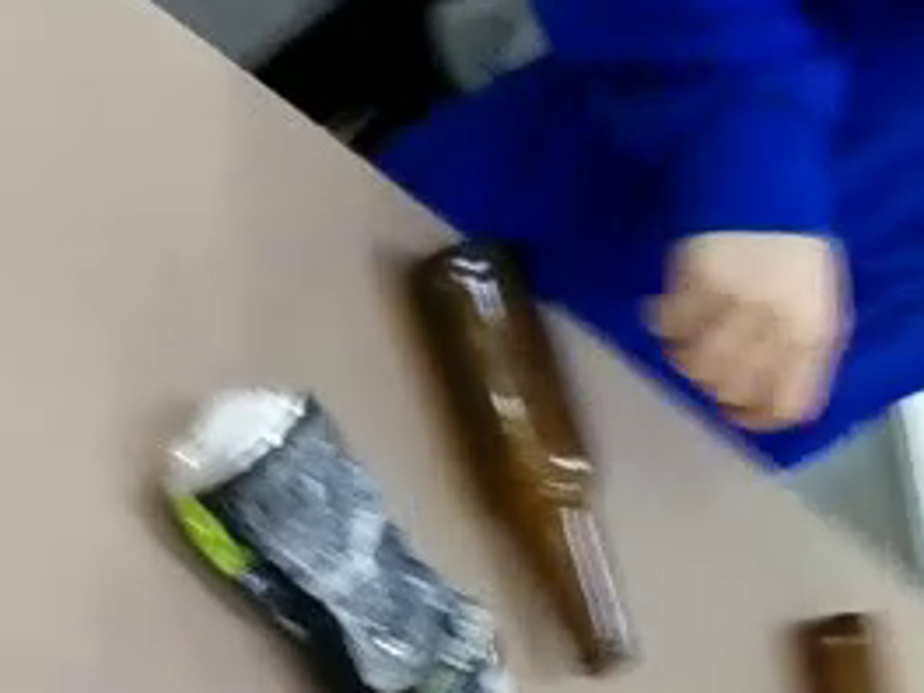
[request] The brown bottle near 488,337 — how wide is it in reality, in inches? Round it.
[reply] 2
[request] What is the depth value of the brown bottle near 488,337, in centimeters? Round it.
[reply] 53
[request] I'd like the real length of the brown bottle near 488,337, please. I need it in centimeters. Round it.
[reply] 19
